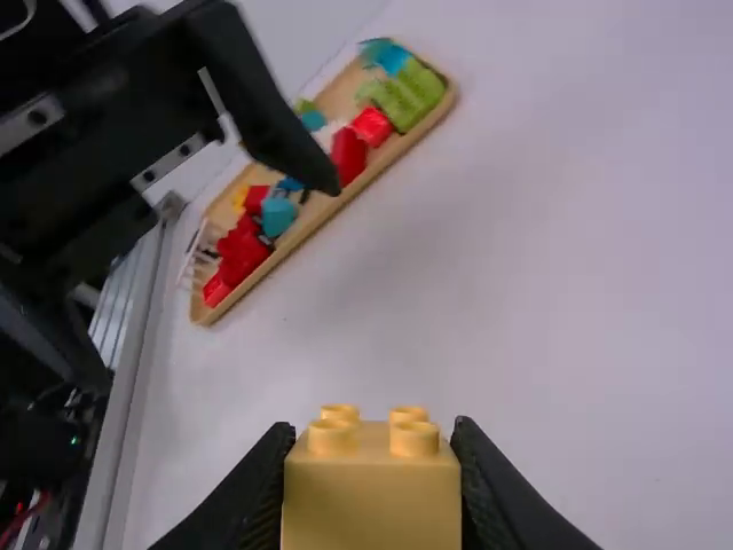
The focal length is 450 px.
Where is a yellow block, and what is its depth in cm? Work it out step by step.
Location: (370, 486)
Opposite edges: (285, 477), (459, 477)
Span in pixels = 459 - 285 = 174 px
Actual span ≈ 3.0 cm
Depth = focal length * actual span / span in pixels = 450 * 3.0 / 174 = 7.8 cm
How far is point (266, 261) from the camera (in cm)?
45.6
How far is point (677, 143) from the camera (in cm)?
25.0
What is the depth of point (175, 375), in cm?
48.9
